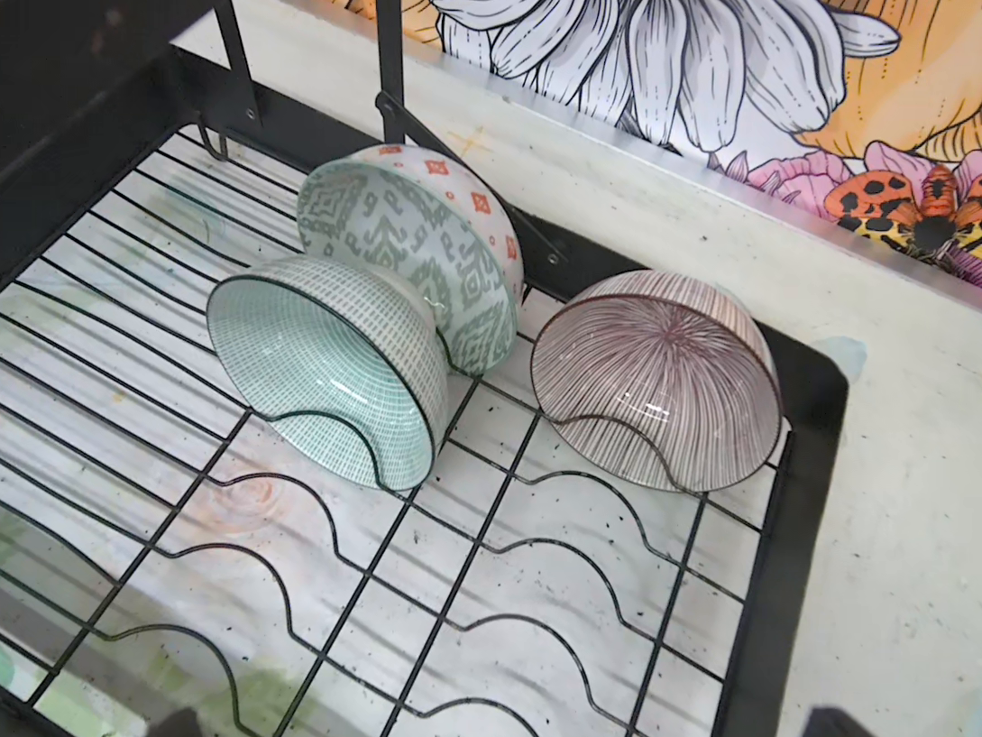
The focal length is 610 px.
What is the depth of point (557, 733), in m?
0.26
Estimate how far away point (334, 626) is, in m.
0.27
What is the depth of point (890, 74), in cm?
36.7
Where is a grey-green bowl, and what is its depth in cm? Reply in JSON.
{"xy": [415, 247], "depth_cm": 27.6}
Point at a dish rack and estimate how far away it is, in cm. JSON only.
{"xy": [809, 482], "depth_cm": 27.5}
